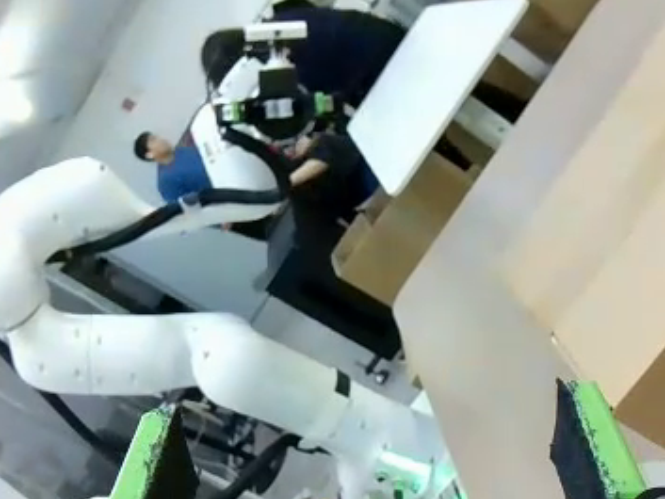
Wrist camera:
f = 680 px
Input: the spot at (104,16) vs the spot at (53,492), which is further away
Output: The spot at (104,16)
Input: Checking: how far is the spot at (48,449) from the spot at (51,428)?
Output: 0.18 m
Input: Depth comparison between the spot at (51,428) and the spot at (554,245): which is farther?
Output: The spot at (51,428)
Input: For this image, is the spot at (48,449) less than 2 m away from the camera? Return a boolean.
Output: False
